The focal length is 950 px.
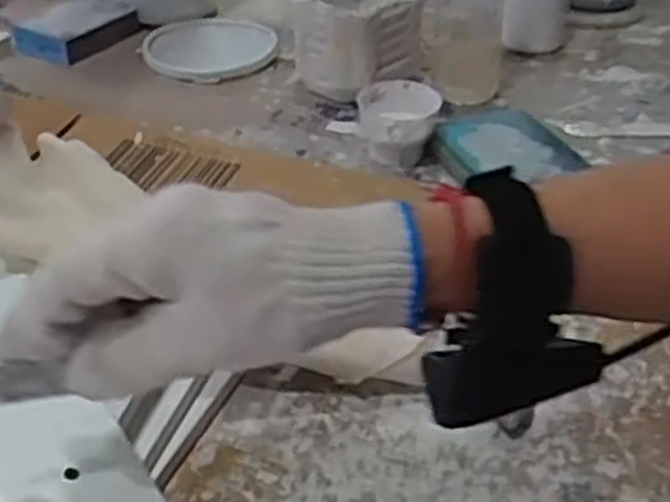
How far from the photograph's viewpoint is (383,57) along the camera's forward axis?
0.82 meters

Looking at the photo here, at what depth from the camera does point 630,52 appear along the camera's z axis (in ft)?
3.09

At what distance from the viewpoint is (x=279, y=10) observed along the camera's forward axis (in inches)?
40.34

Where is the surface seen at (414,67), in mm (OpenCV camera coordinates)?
(72, -165, 855)

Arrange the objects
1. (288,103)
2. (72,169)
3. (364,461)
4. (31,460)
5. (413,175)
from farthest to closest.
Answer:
(288,103) → (413,175) → (72,169) → (364,461) → (31,460)

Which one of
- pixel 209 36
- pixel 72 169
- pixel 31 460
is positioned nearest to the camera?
pixel 31 460

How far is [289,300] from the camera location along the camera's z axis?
326 millimetres

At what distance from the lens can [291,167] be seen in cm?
70.7

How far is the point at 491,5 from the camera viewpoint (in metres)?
0.89

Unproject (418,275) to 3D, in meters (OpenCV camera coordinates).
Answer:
(0.030, 0.009, 0.339)

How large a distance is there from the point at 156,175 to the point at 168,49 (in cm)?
22.5

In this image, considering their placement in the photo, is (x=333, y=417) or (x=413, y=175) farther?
(x=413, y=175)

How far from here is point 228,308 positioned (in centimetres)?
32.5

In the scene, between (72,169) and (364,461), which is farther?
(72,169)

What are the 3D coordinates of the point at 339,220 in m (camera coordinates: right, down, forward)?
(0.002, -0.011, 0.350)

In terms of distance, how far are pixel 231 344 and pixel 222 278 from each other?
2.3 centimetres

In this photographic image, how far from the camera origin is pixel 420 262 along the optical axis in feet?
1.11

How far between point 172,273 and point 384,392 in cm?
22.7

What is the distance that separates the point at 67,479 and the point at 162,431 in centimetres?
8.1

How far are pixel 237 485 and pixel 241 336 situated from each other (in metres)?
0.17

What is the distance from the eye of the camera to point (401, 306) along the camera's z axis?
0.34 meters

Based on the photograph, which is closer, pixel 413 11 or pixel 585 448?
pixel 585 448

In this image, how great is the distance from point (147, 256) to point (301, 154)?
17.41 inches
